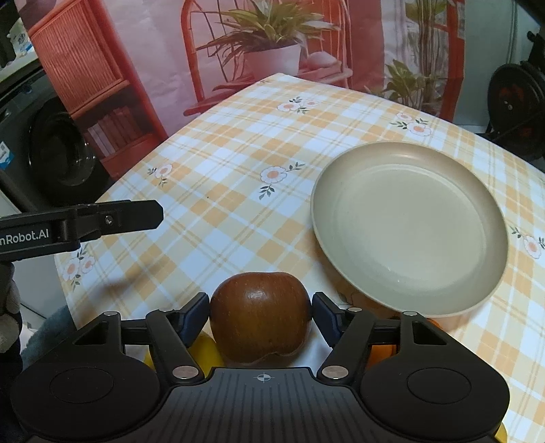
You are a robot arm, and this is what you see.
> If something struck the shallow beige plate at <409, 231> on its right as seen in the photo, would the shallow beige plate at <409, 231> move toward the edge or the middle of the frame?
the middle
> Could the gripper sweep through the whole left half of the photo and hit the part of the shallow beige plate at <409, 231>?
no
